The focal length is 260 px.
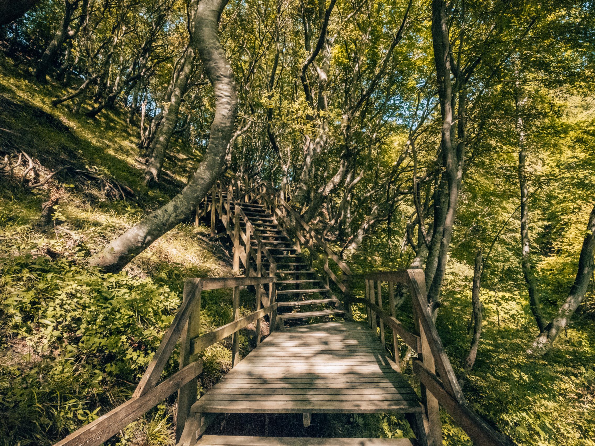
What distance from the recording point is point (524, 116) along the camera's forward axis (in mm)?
6567

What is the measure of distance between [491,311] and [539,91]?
24.0 ft

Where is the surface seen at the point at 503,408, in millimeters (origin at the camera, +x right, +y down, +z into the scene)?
(5079, 4578, 6176)

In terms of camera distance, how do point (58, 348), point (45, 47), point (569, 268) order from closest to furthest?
point (58, 348)
point (569, 268)
point (45, 47)

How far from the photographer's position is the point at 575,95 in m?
7.69

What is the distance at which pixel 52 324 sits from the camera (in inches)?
117

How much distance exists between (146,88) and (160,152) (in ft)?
34.1

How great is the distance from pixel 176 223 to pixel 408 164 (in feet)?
35.2

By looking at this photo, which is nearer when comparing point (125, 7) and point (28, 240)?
point (28, 240)

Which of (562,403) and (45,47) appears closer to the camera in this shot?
(562,403)

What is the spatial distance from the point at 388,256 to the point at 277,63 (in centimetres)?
986

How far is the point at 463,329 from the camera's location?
8630mm

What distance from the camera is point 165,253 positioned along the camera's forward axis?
6.11 meters

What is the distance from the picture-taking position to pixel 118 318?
3.33 m

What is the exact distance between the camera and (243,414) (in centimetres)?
379

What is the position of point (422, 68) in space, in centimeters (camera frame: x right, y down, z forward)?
(477, -585, 968)

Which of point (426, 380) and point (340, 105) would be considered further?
point (340, 105)

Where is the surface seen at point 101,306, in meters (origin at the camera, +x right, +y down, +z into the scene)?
(-2.43, 1.05, 3.38)

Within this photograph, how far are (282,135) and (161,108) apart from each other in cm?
701

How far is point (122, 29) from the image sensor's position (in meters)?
14.9

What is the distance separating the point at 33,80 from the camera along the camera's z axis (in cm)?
1255

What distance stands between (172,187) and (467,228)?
40.2 ft

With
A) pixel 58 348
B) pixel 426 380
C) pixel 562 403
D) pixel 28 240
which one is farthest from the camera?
pixel 562 403
